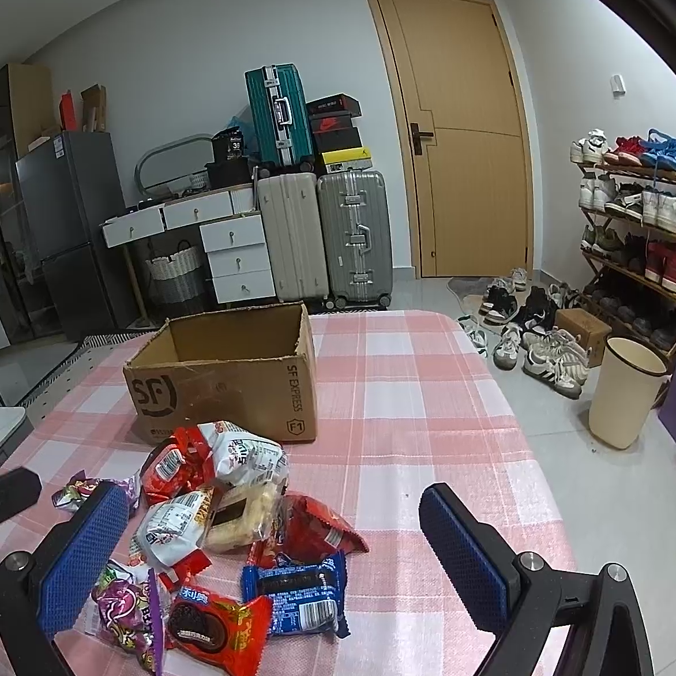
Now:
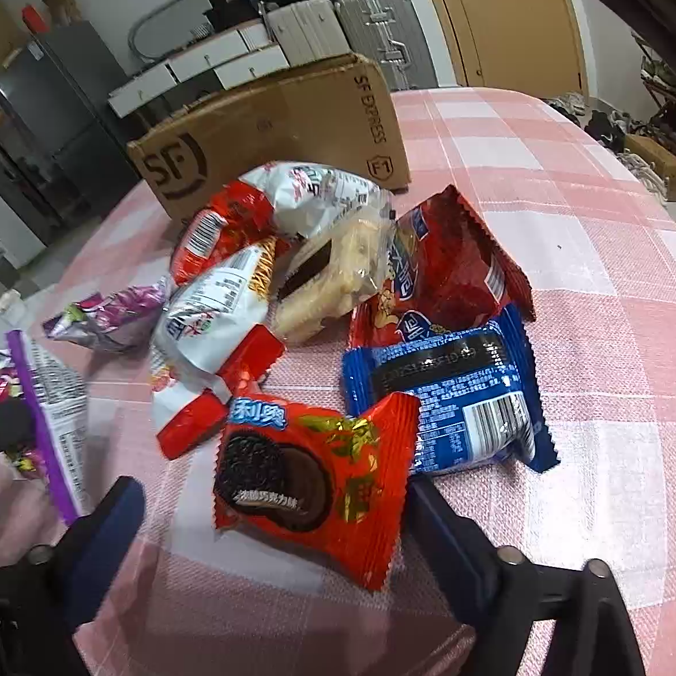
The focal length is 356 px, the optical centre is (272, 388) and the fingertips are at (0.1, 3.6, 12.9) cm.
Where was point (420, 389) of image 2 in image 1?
[278, 593]
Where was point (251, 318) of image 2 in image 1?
[194, 539]
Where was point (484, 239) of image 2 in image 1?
[322, 523]
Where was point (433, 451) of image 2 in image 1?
[281, 623]
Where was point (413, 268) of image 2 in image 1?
[286, 530]
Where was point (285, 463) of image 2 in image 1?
[205, 620]
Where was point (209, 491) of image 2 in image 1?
[163, 627]
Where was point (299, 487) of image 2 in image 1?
[211, 632]
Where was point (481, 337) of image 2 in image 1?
[316, 570]
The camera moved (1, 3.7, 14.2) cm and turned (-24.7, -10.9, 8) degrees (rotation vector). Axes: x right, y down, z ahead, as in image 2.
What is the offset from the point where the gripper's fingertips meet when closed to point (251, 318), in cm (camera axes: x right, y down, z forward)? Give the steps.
In image 1: (194, 539)
Lens distortion: too large to triangulate
Depth ~ 17.1 cm
Right of the camera = (x - centre x) * depth / focal length = (251 - 272) * 17.1 / 356 = -1.0 cm
Down from the camera = (y - centre y) * depth / focal length = (318 - 388) * 17.1 / 356 = -3.4 cm
Offset = (right, down, depth) - fingertips = (-1.0, -3.4, 17.1) - (0.1, 3.6, 12.9) = (-1.1, -7.0, 4.2) cm
Would closing now pinch that exact spot? no
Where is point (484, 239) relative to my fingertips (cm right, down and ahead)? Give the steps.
In image 1: (322, 523)
Lens distortion: too large to triangulate
Depth ~ 11.3 cm
Right of the camera ~ 8.4 cm
Down from the camera ~ -5.9 cm
Offset = (right, down, depth) - fingertips = (8.4, -5.9, 11.3) - (0.1, 3.6, 12.9) = (8.3, -9.5, -1.6) cm
Would closing now pinch that exact spot? no
